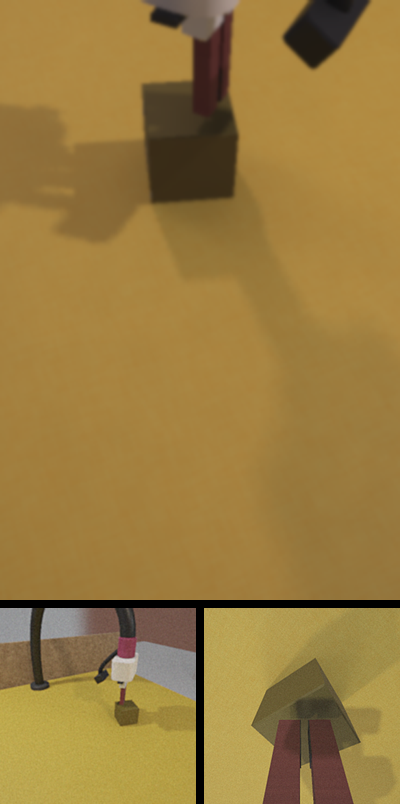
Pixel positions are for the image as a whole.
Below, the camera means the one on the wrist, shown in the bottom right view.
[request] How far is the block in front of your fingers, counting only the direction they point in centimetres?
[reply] about 0.8 centimetres
